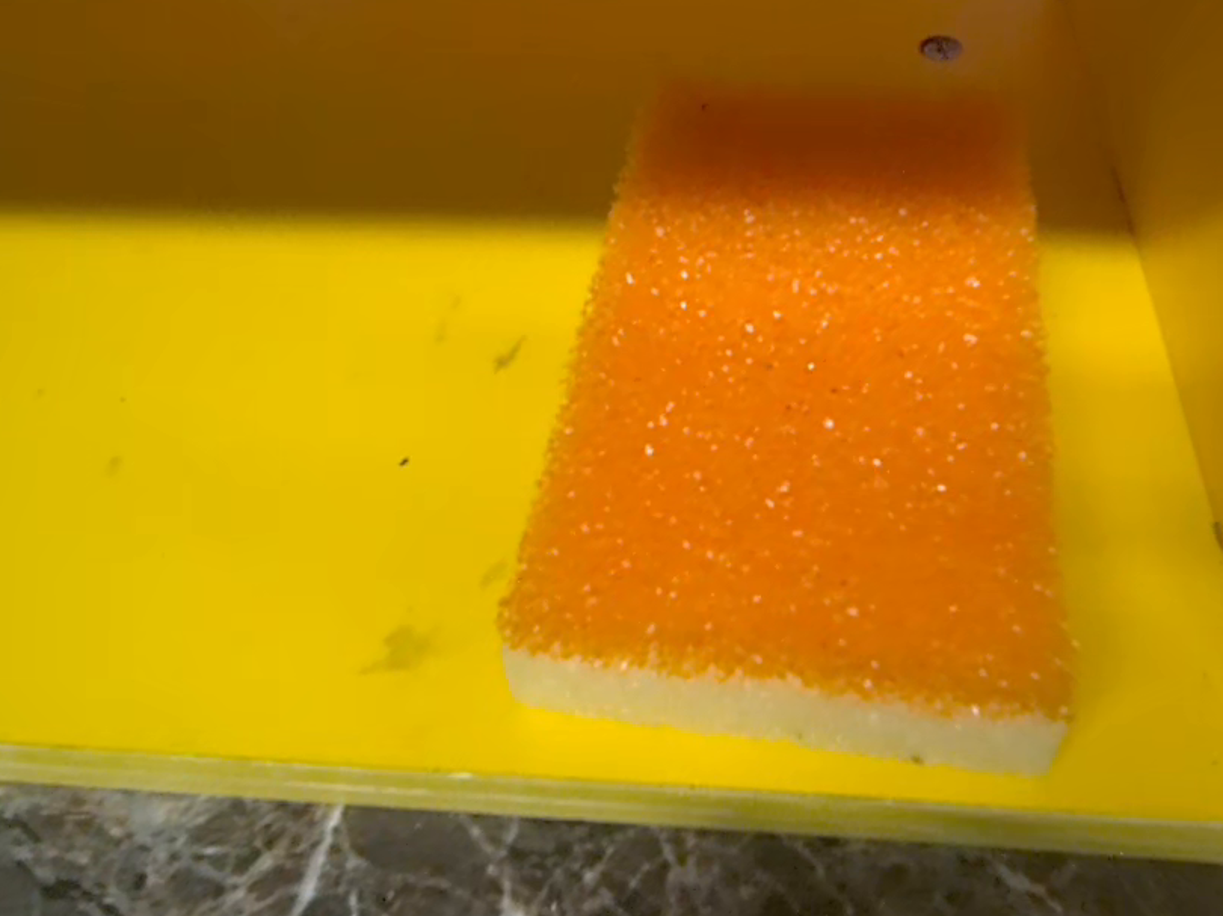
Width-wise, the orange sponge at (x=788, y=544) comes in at 6.7 centimetres.
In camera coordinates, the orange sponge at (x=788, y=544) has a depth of 13.0 centimetres.
